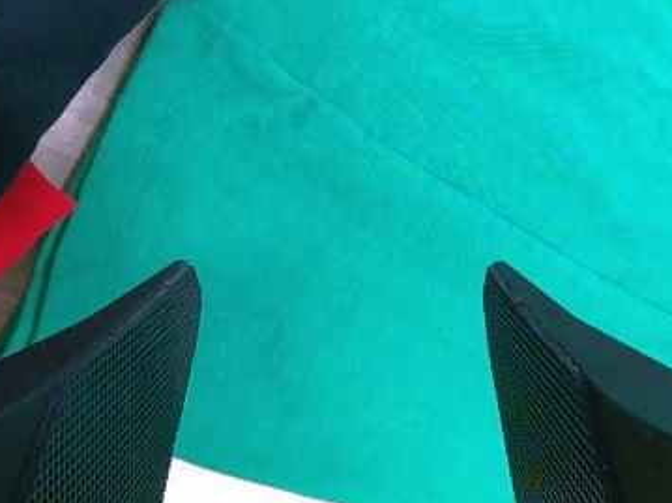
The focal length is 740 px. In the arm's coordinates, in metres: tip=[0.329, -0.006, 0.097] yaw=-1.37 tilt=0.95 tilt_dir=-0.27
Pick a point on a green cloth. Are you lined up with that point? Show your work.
Green cloth: at (515, 19)
Going straight down, the gripper lands at: (203, 235)
Error right in the picture: about 0.122 m
Error up in the picture: about 0.072 m
Picture right, in the arm's axes = (cos(yaw), sin(yaw)) = (cos(-1.37), sin(-1.37)) = (0.199, -0.980)
Picture up, in the arm's axes = (-sin(yaw), cos(yaw)) = (0.980, 0.199)
Move = error right * picture right + error up * picture up = 0.122 * (0.199, -0.980) + 0.072 * (0.980, 0.199) = (0.095, -0.105) m
New position = tip + move = (0.329, -0.006) + (0.095, -0.105) = (0.424, -0.111) m
Distance to move = sqrt(0.095^2 + (-0.105)^2) = 0.142 m
Lined up (within 0.02 m)? 0.142 >= 0.02, so no
